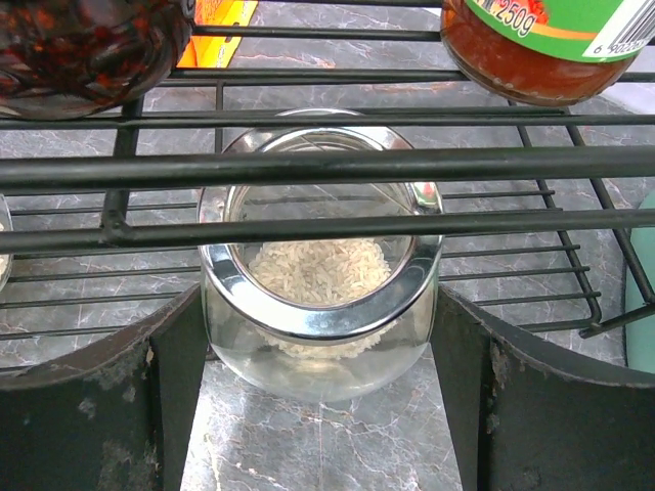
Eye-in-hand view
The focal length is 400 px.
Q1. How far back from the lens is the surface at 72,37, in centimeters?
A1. The depth is 7.4 cm.

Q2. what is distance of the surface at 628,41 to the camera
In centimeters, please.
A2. 9.1 cm.

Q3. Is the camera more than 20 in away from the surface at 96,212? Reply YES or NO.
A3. NO.

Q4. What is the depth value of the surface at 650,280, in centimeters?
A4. 22.5 cm, roughly.

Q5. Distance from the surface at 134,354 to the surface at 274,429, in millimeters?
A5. About 131 mm, straight-line.

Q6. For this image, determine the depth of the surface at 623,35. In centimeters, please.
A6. The surface at 623,35 sits about 8.8 cm away.

